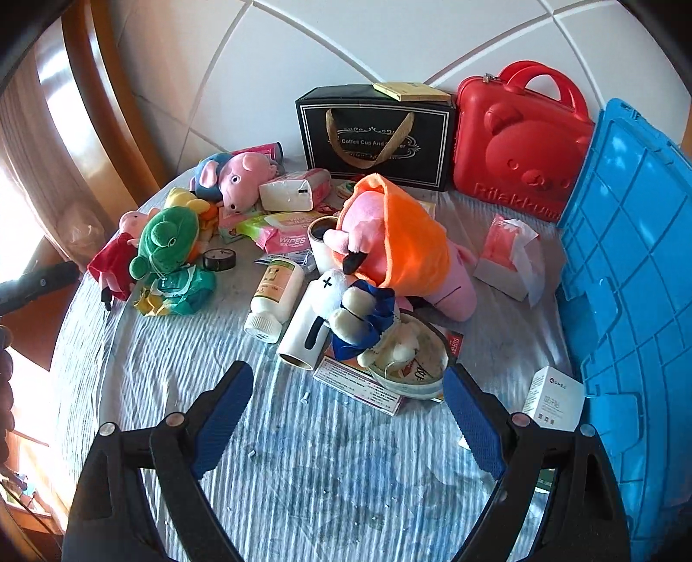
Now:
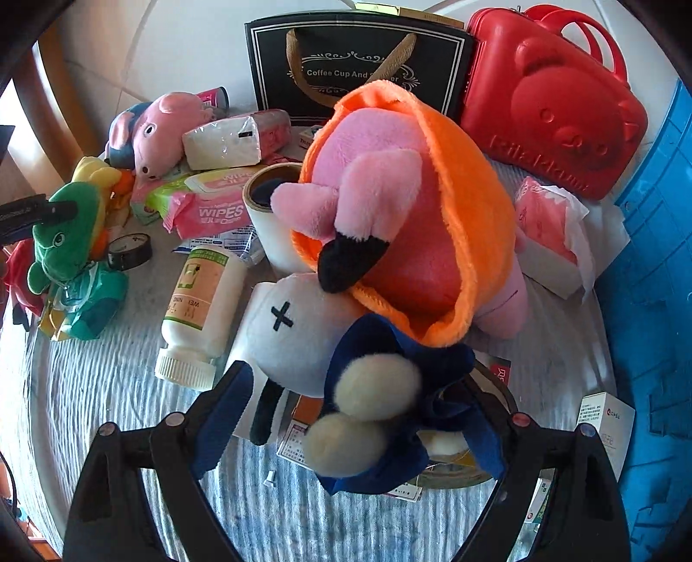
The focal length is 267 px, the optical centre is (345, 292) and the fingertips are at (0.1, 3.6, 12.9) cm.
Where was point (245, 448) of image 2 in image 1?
[293, 377]
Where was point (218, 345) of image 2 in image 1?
[285, 314]
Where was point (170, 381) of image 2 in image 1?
[254, 333]
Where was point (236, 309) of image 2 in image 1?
[297, 295]
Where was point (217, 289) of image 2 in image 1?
[288, 282]
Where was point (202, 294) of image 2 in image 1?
[280, 284]
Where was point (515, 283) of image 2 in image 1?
[458, 282]
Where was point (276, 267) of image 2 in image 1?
[322, 271]
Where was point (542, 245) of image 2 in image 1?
[493, 262]
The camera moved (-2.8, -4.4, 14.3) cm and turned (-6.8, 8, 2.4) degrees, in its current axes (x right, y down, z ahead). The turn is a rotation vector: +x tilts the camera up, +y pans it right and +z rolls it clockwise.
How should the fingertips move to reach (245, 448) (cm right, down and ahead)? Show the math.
Same point in image 1: (293, 377)
Lens distortion: too large to triangulate
Depth by eye ≈ 16.2 cm
Right of the camera ≈ -7.3 cm
Down from the camera ≈ 11.5 cm
From the fingertips = (right, down, depth) - fingertips = (-7.3, 11.5, 16.2) - (0.1, 3.6, 12.9) = (-7.4, 7.9, 3.3) cm
Would the fingertips close on that exact spot? no
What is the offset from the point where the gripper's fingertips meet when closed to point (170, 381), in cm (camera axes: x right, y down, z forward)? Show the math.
Same point in image 1: (254, 333)
Lens distortion: too large to triangulate
Depth by eye ≈ 14.0 cm
Right of the camera ≈ -11.5 cm
Down from the camera ≈ 5.8 cm
From the fingertips = (right, down, depth) - fingertips = (-11.5, 5.8, 14.0) - (0.1, 3.6, 12.9) = (-11.6, 2.2, 1.1) cm
Would the fingertips close on that exact spot? no
